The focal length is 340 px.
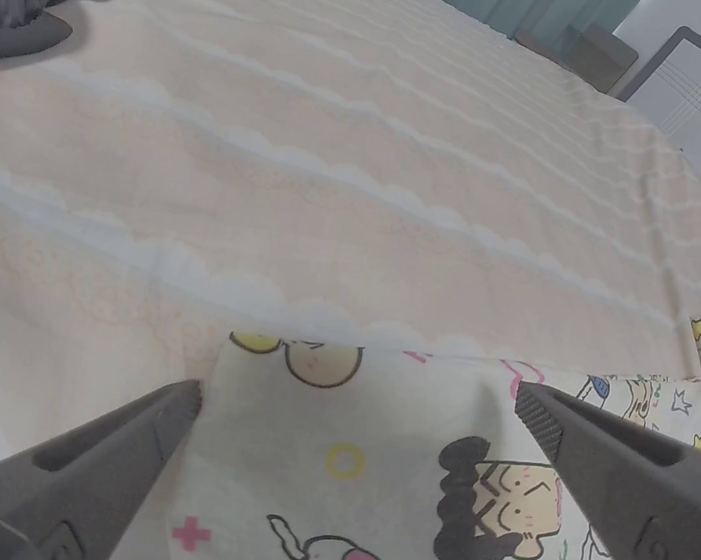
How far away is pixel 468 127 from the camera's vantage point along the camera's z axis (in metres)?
0.26

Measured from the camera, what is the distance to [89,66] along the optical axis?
0.13 meters

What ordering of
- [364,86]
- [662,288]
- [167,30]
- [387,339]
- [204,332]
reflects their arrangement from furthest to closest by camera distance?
[662,288]
[364,86]
[167,30]
[387,339]
[204,332]

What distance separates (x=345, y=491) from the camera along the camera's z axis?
9.4cm

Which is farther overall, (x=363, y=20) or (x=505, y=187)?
(x=363, y=20)

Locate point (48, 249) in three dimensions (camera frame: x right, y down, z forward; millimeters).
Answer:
(-99, -6, 88)

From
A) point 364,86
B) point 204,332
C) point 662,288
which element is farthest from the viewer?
point 662,288

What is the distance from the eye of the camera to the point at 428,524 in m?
0.09

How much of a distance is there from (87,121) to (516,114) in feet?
1.39

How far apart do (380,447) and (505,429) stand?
4.5 centimetres

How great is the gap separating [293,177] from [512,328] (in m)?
0.13

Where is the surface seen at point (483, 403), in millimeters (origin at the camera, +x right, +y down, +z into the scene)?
(46, 45, 112)

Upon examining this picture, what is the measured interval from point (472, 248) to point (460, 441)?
0.11 m

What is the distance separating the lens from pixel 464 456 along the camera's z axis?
100 mm

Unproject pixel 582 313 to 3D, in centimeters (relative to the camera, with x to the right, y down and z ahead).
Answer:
(15.1, 2.6, 19.3)

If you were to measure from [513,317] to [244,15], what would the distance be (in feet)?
0.97

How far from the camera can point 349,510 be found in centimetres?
9.1

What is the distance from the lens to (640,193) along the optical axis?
41.5 cm

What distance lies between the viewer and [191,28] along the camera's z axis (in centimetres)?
17.8

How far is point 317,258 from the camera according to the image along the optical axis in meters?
0.13

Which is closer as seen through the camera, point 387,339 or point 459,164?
point 387,339

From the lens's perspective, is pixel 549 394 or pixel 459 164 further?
pixel 459 164

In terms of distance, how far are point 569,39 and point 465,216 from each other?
1556 mm
